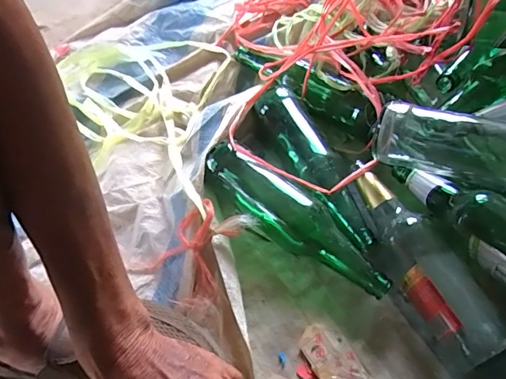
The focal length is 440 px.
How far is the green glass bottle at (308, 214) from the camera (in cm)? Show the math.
Edges: (205, 175), (391, 282)
Physical size ≈ 24.8 cm
Apparent size = √((391 - 205)² + (282 - 175)²) = 215 px
Depth = focal length · physical size / apparent size = 440 · 24.8 / 215 = 50.8 cm
